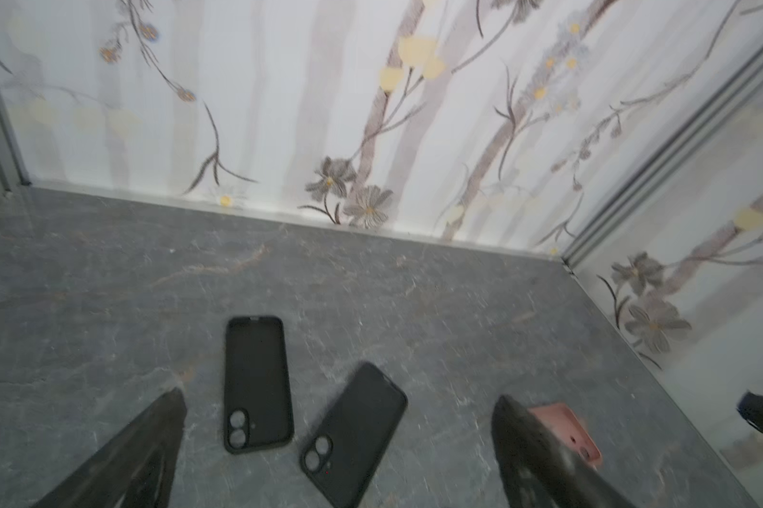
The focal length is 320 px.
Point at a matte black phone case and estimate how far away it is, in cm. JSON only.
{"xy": [258, 393], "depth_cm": 37.6}
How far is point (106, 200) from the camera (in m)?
0.512
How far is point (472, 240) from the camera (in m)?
0.787
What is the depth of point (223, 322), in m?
0.429
